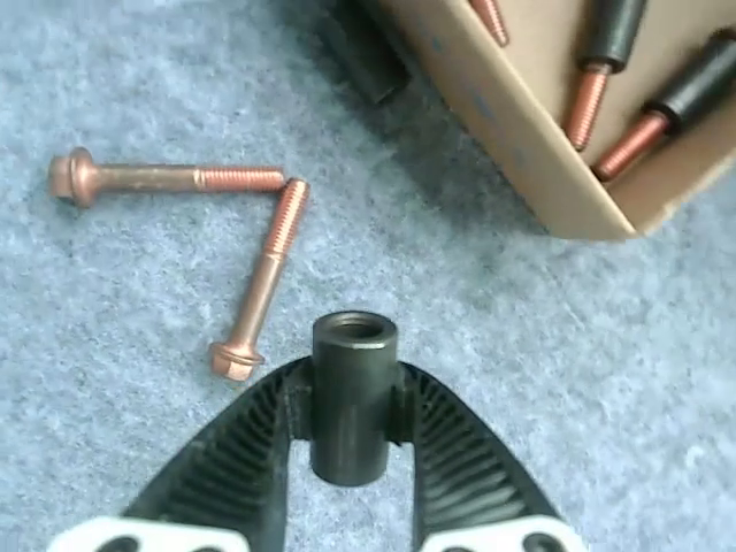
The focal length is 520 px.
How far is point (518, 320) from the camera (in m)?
0.205
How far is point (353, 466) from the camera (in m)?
0.110
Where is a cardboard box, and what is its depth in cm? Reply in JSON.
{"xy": [518, 151], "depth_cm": 17.4}
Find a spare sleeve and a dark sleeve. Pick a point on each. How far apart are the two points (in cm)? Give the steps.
Spare sleeve: at (366, 52), depth ~ 17.7 cm
Dark sleeve: at (353, 397), depth ~ 10.4 cm
Difference across the image ~ 10.1 cm
Depth difference = 17.7 - 10.4 = 7.3 cm
Straight-line distance = sqrt(difference across the image**2 + depth difference**2) = sqrt(10.1**2 + 7.3**2) = 12.5 cm
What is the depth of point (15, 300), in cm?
18.5
